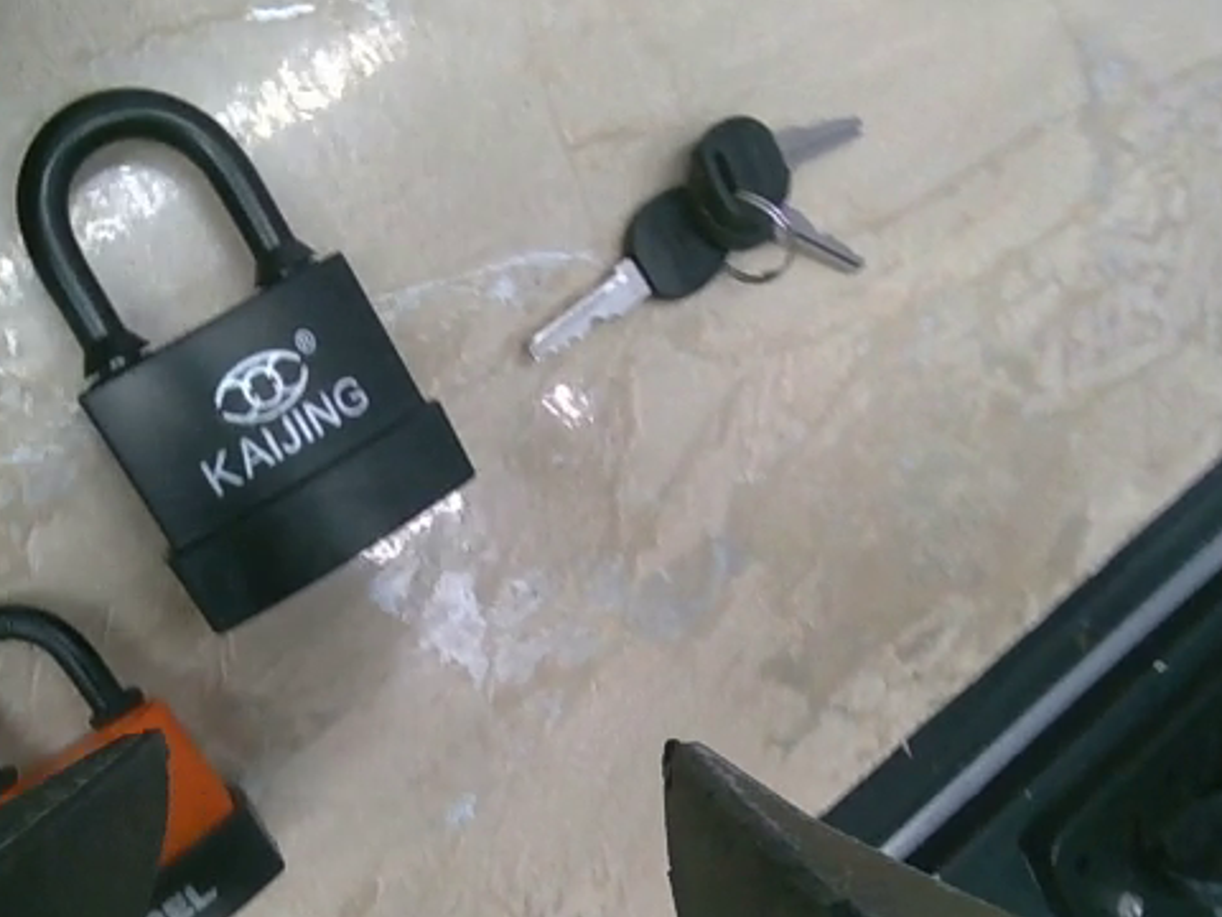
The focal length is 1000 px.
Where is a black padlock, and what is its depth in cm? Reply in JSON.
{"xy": [278, 439], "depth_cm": 17.0}
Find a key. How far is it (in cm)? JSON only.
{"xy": [668, 261], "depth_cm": 21.3}
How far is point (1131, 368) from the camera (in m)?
0.275
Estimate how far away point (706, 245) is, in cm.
21.5
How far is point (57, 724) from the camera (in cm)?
19.1
